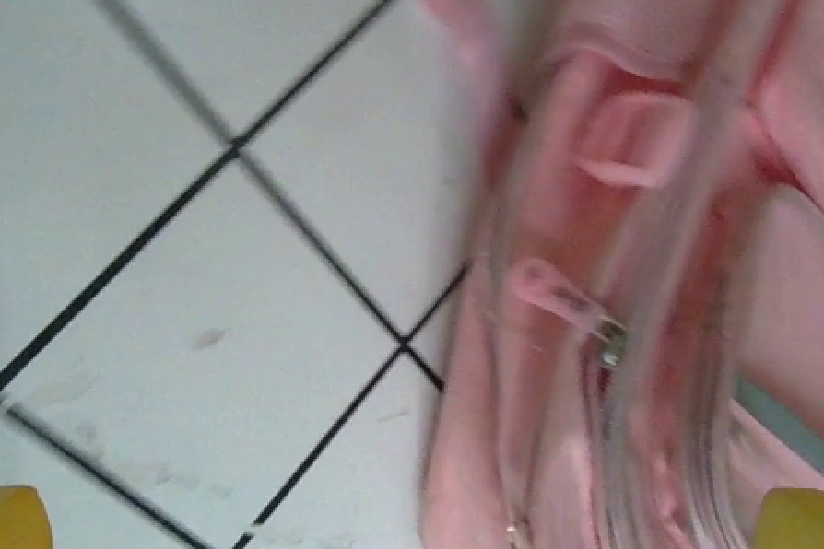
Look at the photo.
How much left-right adjustment before the fingers are lined up with the backpack at pixel (732, 207)? (Unit: millimetres) Use a full sentence.
Centering the tool tip on the backpack at pixel (732, 207) calls for a sideways translation of 127mm to the right.
What is the forward (approach-axis) distance from the jaw tips to the backpack at pixel (732, 207)? (Unit: millimetres) Use a full sentence.
For the fingertips to be even with the backpack at pixel (732, 207), the arm must advance 184mm.
